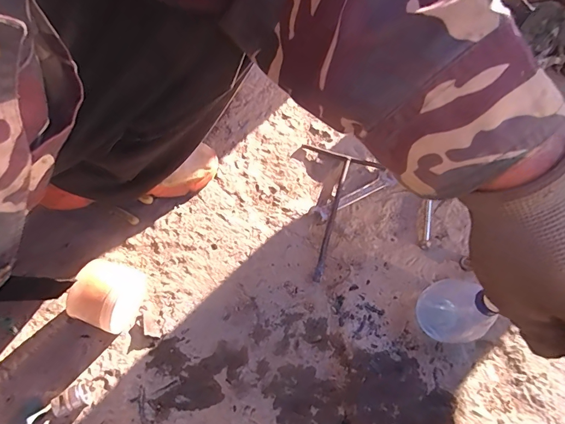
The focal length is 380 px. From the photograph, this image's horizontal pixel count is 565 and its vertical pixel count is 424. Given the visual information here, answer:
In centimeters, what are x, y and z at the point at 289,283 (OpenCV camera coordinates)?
(1.1, 11.0, 57.8)

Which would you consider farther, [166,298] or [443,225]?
[443,225]

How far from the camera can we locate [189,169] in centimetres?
59.7

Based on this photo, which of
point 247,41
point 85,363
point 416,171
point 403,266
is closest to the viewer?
point 416,171

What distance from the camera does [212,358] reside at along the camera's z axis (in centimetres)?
52.4

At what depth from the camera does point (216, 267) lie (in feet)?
1.914

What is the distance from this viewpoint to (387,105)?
197 millimetres

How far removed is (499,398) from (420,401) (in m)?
0.117

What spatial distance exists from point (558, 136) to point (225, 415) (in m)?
0.487

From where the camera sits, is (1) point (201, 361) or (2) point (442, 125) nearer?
(2) point (442, 125)

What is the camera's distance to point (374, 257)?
609mm

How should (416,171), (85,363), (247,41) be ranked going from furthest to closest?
(85,363) > (247,41) > (416,171)

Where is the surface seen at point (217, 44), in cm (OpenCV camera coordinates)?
(-5.2, -13.5, 30.2)

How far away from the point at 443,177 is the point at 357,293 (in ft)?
1.347

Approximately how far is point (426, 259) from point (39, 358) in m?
0.586

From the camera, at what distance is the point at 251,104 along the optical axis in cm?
73.1

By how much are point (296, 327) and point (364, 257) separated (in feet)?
0.513

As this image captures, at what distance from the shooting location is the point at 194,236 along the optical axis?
0.603 m

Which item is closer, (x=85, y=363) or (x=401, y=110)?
(x=401, y=110)

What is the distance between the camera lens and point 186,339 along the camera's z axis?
533 millimetres

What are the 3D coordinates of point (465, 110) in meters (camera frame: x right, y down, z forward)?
(0.088, -0.049, 0.180)

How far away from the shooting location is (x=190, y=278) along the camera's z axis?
1.881 ft

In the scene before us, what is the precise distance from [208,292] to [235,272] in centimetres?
5.0
